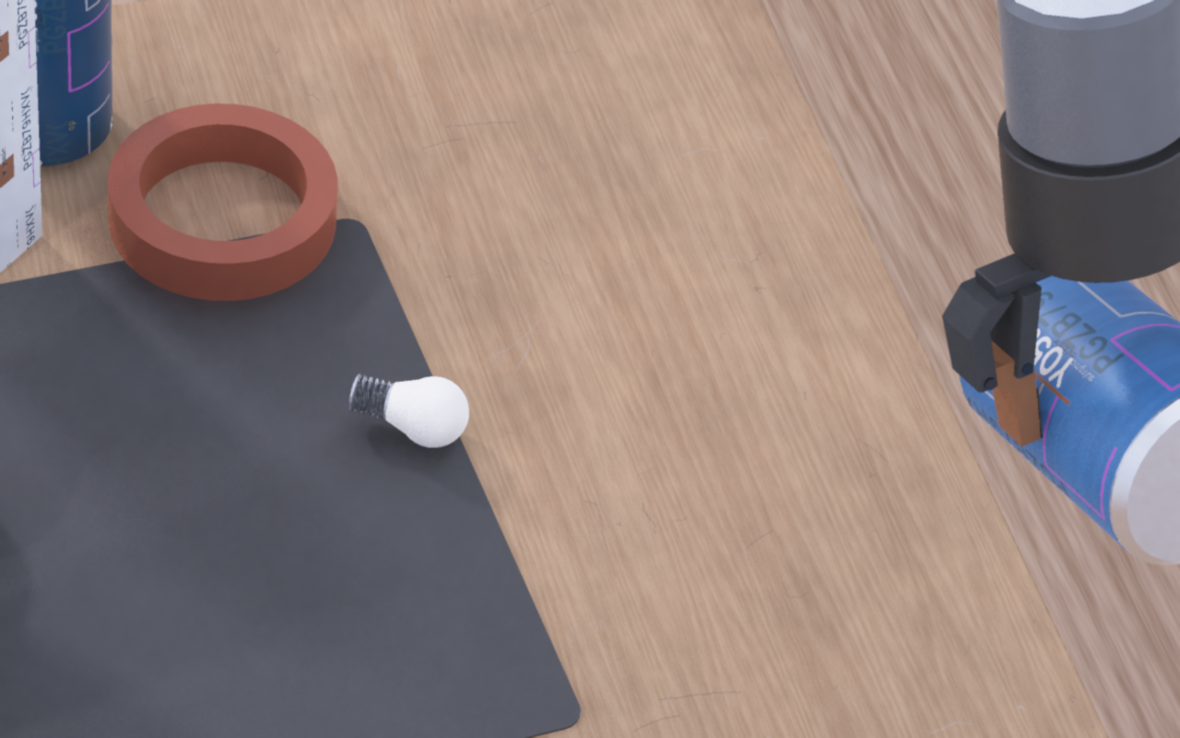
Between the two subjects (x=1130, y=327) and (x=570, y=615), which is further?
(x=570, y=615)

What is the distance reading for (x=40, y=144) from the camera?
1.58 m

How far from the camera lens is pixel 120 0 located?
9.435 ft

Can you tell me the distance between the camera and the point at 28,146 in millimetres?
1514

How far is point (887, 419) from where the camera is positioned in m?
1.54

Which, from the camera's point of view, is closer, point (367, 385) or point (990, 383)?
point (990, 383)

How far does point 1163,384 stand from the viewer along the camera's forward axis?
1195 millimetres

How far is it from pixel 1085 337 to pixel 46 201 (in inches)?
21.97

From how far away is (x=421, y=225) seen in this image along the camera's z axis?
5.221ft

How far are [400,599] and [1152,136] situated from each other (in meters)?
0.43

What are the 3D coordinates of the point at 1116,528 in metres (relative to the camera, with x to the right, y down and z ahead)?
(0.184, 0.056, 1.203)

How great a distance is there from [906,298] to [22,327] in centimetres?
130.1

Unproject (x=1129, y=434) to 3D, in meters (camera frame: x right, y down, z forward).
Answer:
(0.187, 0.022, 1.190)

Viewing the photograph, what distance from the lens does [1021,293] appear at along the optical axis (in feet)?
3.90

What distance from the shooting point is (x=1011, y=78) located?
115.5cm

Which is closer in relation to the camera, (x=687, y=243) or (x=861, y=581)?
(x=861, y=581)
